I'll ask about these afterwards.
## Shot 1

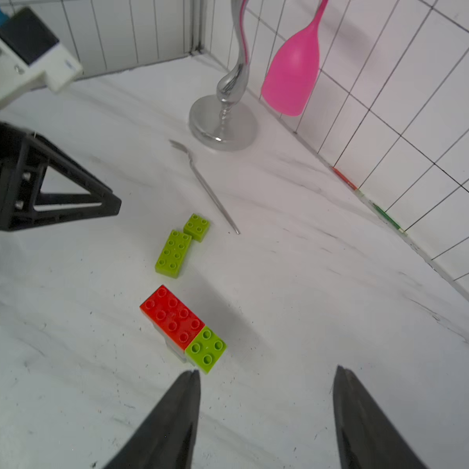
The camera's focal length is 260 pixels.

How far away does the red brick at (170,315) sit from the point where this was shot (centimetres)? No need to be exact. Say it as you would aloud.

Twenty-eight centimetres.

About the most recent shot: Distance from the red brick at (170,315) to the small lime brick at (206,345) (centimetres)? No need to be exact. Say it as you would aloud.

Five centimetres.

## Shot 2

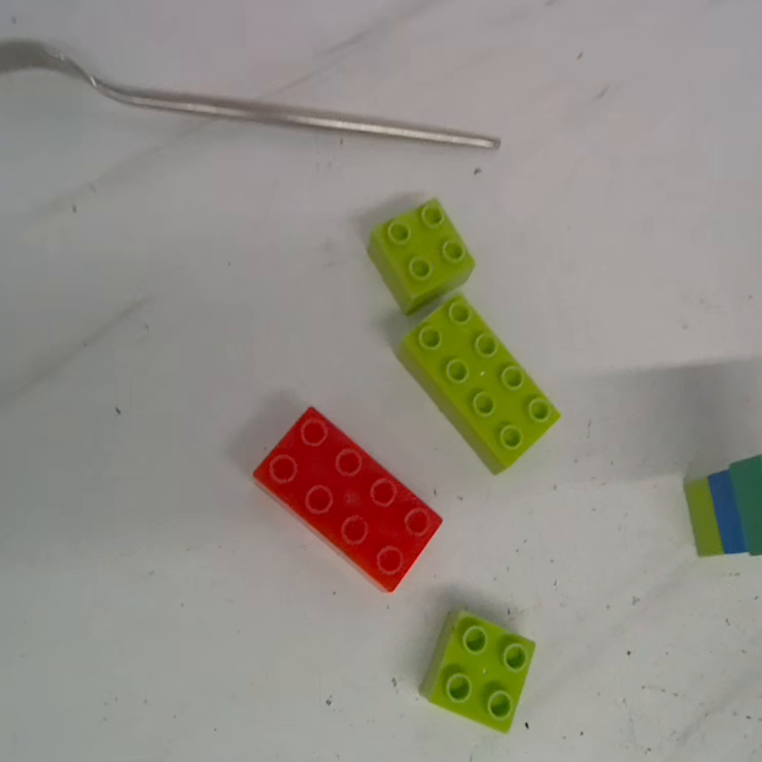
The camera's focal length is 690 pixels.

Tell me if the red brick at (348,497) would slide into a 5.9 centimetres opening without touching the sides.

Yes.

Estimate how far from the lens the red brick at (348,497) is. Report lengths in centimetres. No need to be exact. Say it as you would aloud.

Twenty-five centimetres.

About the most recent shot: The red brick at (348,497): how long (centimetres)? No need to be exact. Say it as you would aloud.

Six centimetres.

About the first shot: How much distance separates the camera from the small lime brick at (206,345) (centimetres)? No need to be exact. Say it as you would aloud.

Twenty-seven centimetres.

